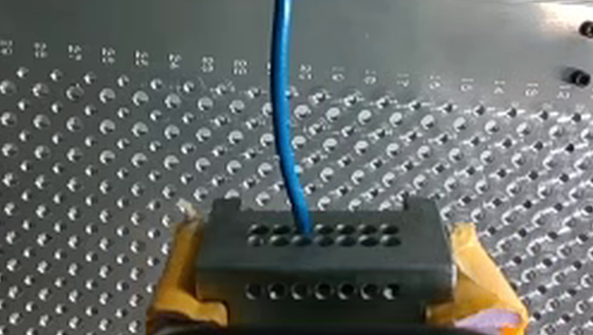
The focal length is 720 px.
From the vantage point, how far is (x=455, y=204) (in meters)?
0.465

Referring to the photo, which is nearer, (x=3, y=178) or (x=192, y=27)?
(x=192, y=27)

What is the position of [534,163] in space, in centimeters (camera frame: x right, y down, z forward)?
(15.1, -0.2, 45.5)

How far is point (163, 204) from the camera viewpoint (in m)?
0.468

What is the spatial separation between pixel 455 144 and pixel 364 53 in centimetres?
8.2

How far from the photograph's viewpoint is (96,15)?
42.8 centimetres

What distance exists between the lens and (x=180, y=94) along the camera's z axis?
44.4 centimetres

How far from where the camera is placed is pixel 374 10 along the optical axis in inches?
16.71

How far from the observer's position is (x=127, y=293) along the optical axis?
0.490 m

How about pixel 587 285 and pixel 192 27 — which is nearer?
pixel 192 27

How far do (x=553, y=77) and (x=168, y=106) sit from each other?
23.7 cm

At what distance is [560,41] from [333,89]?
0.458 ft

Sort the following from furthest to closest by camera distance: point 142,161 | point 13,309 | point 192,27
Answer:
point 13,309 → point 142,161 → point 192,27

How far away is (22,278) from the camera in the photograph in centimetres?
48.7

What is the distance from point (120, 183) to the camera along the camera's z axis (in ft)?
1.520

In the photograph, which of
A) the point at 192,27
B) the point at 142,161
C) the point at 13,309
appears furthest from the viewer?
the point at 13,309

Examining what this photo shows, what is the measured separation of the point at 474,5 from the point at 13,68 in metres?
0.280

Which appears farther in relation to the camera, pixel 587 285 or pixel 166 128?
pixel 587 285

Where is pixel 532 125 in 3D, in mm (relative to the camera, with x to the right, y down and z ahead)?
(147, -26, 447)

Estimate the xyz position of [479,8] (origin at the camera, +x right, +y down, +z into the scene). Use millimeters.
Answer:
(109, -94, 423)

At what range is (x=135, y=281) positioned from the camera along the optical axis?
1.597 feet

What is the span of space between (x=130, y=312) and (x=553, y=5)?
0.336 m

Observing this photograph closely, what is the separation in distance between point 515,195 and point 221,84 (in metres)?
0.201
